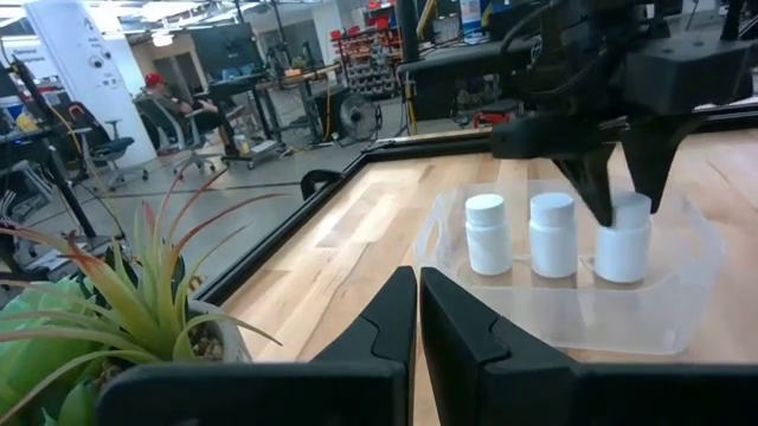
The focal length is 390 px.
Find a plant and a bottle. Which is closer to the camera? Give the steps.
Plant: pixel (133, 330), depth ≈ 13.7 cm
Bottle: pixel (551, 206), depth ≈ 32.3 cm
Compare the depths: 13.7 < 32.3
Closer: plant
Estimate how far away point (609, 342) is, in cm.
25.2
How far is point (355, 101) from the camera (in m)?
3.608
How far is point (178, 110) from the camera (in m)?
3.774
